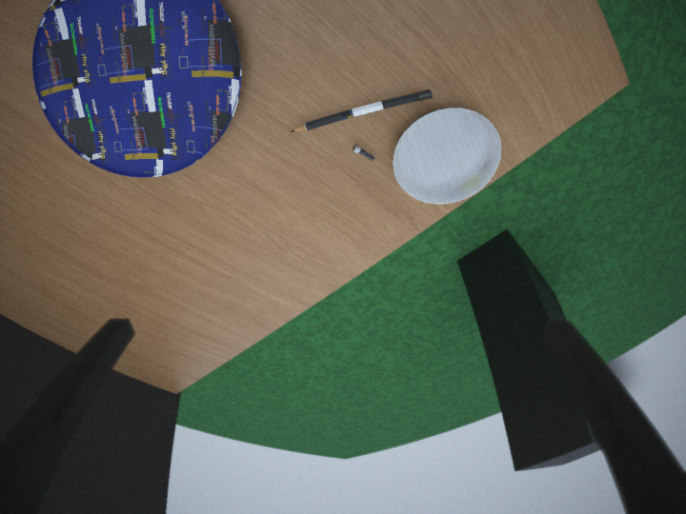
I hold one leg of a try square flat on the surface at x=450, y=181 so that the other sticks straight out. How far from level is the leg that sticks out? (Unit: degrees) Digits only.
90

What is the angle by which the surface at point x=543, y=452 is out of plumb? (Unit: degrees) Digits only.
0

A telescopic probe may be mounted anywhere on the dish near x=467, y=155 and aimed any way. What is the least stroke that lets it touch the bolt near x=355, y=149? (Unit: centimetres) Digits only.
2.0

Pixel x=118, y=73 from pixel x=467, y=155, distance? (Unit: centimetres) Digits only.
37.0

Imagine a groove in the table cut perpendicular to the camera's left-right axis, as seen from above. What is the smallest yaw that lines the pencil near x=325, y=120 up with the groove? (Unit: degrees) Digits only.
76

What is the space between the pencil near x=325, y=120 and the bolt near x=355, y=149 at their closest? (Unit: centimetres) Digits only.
3.0

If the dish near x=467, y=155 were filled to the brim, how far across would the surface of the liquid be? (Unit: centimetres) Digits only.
11.6

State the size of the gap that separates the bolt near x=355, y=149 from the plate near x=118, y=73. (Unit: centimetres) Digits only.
12.3

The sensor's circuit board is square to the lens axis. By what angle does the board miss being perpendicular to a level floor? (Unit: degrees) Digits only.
43

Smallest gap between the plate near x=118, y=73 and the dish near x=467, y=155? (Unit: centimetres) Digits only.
15.6

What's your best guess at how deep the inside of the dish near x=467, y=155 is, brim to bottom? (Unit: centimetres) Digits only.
1.5

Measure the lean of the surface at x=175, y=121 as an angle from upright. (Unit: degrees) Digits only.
90

